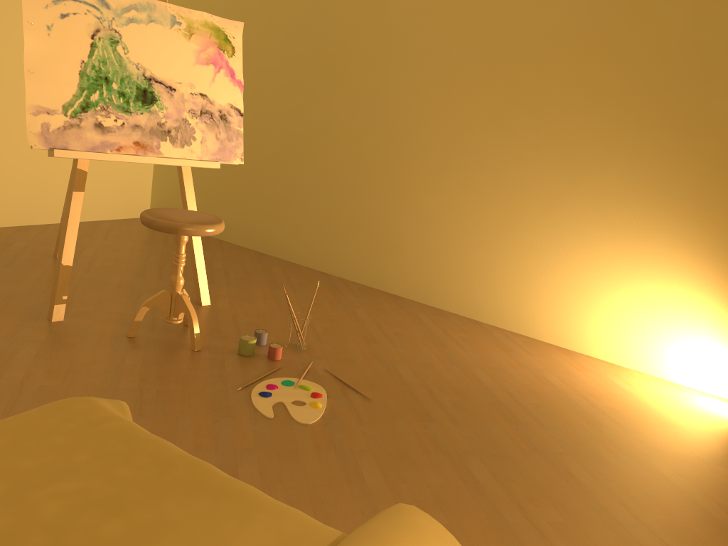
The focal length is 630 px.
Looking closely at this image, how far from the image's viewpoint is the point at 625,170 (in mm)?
3339

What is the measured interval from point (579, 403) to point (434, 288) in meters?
1.33

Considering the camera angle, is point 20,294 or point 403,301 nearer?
point 20,294

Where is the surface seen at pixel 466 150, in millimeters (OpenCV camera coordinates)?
(612, -731, 3756)

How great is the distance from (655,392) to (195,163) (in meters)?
2.56

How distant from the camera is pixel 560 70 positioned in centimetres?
344

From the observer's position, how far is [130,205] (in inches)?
195

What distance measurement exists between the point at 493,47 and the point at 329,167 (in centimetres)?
130

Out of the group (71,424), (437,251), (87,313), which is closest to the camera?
(71,424)

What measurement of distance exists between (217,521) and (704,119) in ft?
10.1

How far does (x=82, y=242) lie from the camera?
4070mm

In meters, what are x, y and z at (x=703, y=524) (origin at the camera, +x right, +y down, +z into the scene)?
(1.10, 0.82, 2.05)

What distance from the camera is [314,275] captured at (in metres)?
4.25

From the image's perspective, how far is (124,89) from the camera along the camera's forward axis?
282 centimetres

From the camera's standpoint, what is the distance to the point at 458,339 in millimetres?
3452

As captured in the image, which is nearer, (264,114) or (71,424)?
(71,424)

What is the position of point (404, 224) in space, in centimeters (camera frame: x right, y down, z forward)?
(26, -31, 402)

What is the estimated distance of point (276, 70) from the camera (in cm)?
435

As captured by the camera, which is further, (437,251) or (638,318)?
(437,251)

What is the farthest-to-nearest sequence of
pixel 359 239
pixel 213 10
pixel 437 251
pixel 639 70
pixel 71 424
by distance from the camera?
pixel 213 10 → pixel 359 239 → pixel 437 251 → pixel 639 70 → pixel 71 424

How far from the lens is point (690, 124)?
3165 mm

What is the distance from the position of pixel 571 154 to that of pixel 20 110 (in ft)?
11.1

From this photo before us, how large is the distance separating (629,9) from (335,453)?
269 cm
